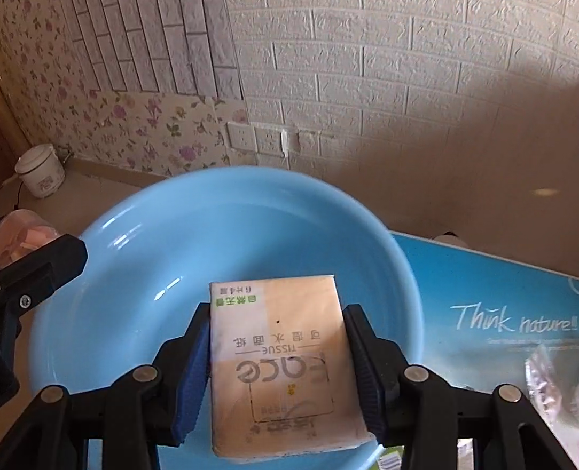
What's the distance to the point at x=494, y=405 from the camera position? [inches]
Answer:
2.5 inches
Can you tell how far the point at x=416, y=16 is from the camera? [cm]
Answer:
46.6 centimetres
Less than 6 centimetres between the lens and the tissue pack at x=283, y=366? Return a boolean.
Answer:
False
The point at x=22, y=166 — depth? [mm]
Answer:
1161 millimetres
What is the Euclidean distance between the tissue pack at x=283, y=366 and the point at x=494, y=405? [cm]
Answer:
6.4 centimetres
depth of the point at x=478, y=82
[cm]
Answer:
50.8 centimetres
